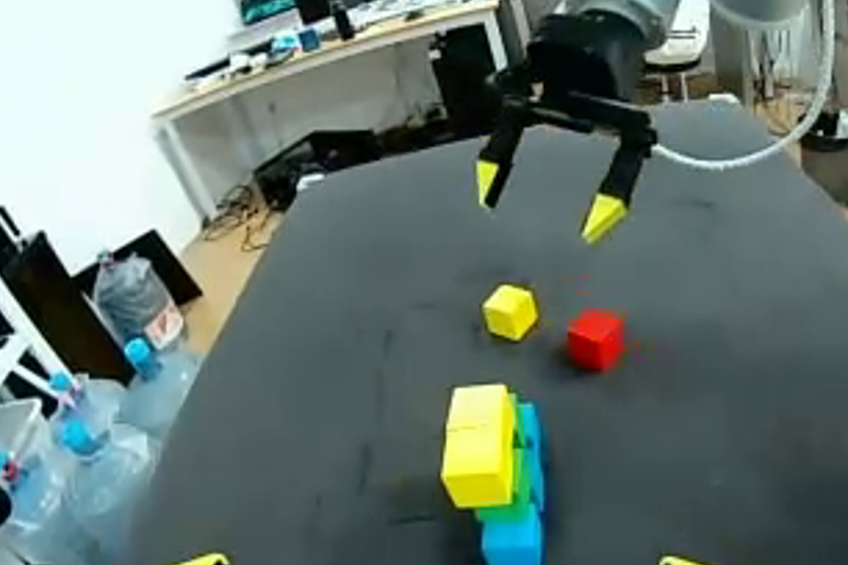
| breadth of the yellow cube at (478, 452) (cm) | 3.7 |
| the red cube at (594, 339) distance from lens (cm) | 41.6 |
